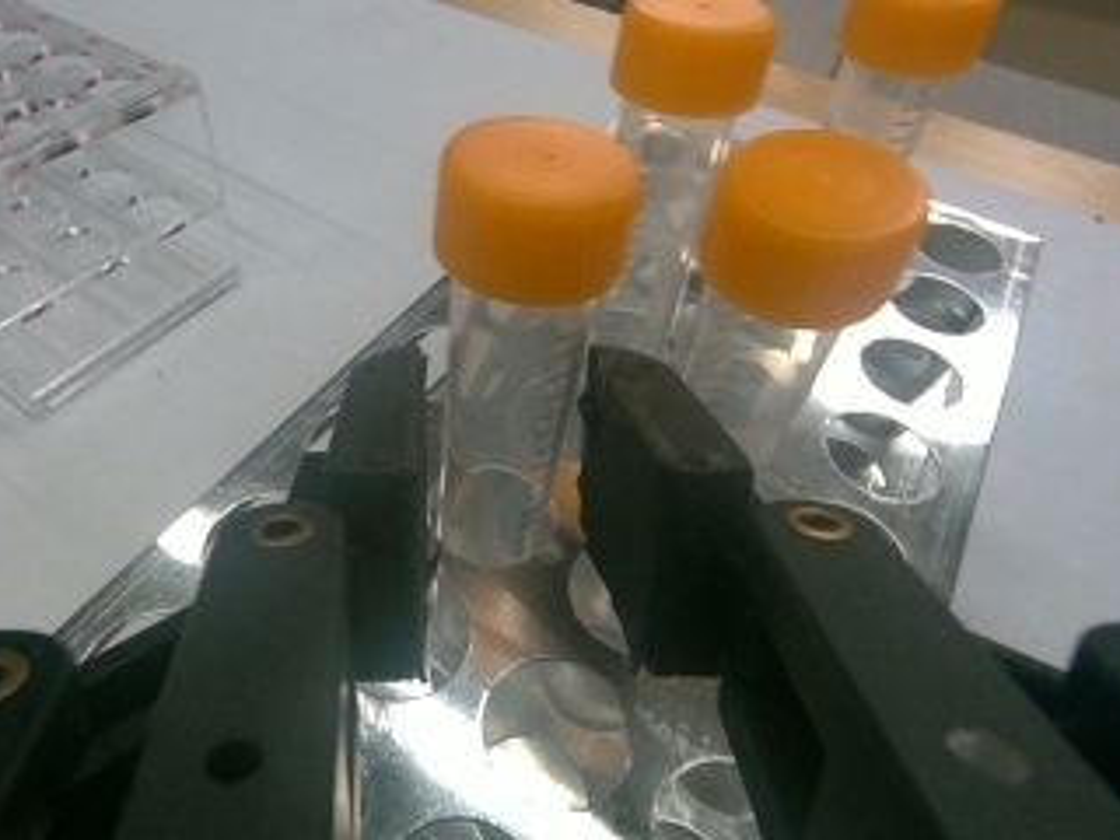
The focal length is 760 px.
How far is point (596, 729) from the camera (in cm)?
9.3
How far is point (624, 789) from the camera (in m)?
0.09
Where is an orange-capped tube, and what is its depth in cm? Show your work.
Position in the image: (813, 232)
Opposite edges: (695, 391), (868, 145)
Span in the image = √((868 - 695)² + (391 - 145)²) = 301 px
Real span ≈ 3.1 cm
Depth = focal length × real span / span in the image = 760 × 3.1 / 301 = 7.8 cm
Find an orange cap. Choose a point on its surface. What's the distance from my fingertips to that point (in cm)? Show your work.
Where the fingertips would meet: at (511, 464), depth ≈ 11.2 cm
Orange cap: at (540, 180), depth ≈ 6.6 cm
Forward = object depth - fingertip depth = 6.6 - 11.2 = -4.6 cm
Right of the fingertips ≈ -0.1 cm
Down from the fingertips ≈ -2.7 cm
Straight-line distance = √(forward² + right² + down²) = √((-4.6)² + (-0.1)² + (-2.7)²) = 5.3 cm
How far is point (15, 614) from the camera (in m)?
0.18
